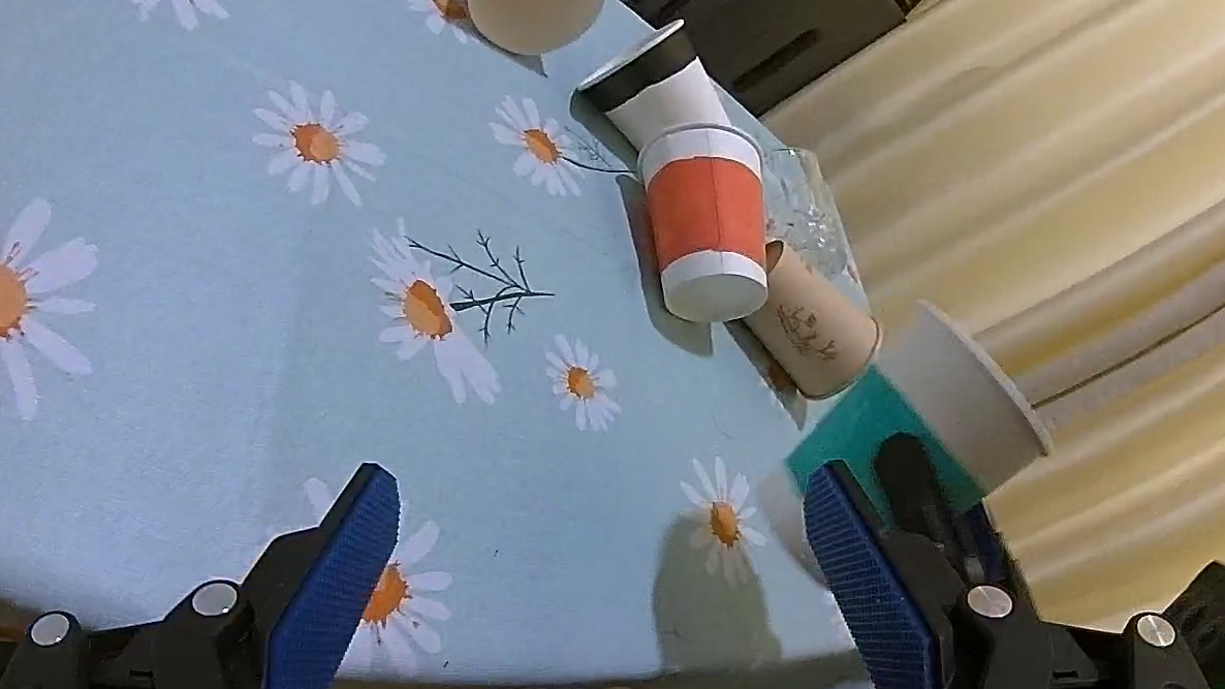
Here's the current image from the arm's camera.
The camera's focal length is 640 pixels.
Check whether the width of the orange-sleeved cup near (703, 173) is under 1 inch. No.
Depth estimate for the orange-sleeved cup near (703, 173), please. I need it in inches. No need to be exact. The orange-sleeved cup near (703, 173) sits 13 inches from the camera.
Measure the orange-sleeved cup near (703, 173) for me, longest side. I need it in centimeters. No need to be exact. Lengthwise, the orange-sleeved cup near (703, 173) comes in at around 11 centimeters.
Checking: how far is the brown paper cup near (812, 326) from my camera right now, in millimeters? The brown paper cup near (812, 326) sits 366 millimeters from the camera.
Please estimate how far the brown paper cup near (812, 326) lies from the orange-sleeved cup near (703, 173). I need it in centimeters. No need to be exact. The vector from the brown paper cup near (812, 326) to the orange-sleeved cup near (703, 173) has a length of 12 centimeters.
